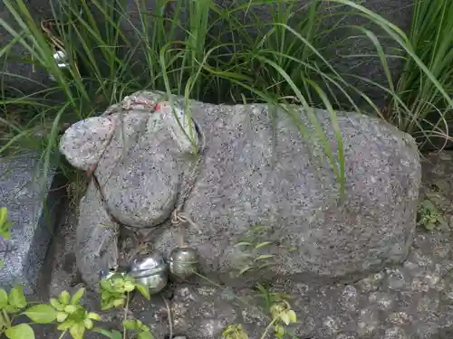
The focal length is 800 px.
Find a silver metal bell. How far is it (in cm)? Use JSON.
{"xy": [150, 272], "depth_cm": 120.7}
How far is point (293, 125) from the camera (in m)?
1.25
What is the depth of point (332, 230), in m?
1.24
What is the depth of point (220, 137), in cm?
125.1
